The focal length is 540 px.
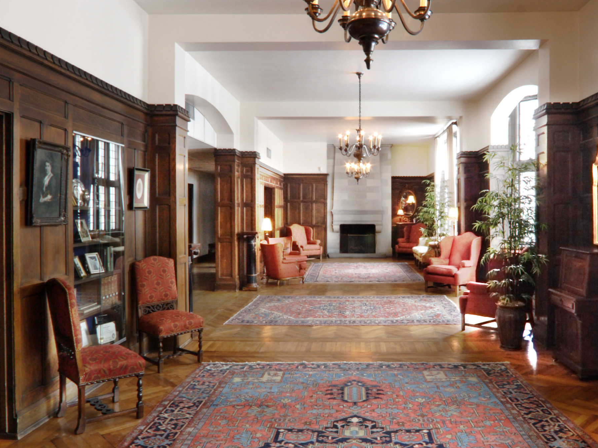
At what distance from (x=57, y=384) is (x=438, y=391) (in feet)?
9.77

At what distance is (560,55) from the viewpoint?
18.6 ft

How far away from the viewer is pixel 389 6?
3.18m

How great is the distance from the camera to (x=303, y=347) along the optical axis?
5.98 meters

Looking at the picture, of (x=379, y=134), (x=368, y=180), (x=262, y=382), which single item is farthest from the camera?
(x=368, y=180)

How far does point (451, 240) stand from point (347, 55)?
169 inches

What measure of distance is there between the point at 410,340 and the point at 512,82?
4638 millimetres

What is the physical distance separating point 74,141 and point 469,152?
7.62m

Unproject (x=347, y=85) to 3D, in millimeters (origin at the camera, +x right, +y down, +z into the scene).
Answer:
(878, -2402, 9592)

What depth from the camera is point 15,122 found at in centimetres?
391

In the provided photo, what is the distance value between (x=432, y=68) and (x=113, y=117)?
4.99 meters

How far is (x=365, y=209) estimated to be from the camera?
56.9 ft

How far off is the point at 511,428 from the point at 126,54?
489 centimetres

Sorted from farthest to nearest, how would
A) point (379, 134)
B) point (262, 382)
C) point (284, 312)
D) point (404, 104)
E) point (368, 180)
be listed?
point (368, 180) → point (379, 134) → point (404, 104) → point (284, 312) → point (262, 382)

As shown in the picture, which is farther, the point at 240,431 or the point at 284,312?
the point at 284,312

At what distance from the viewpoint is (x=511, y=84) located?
8.31m

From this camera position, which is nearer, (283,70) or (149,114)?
(149,114)

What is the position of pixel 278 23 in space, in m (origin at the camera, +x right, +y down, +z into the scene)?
(-0.18, -2.13, 6.02)

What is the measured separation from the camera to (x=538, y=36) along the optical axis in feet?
18.8

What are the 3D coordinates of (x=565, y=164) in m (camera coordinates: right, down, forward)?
(2.90, -0.66, 5.60)

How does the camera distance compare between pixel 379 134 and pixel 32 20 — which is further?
pixel 379 134

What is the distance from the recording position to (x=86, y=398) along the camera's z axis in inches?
181

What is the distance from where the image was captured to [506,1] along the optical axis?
5.44m
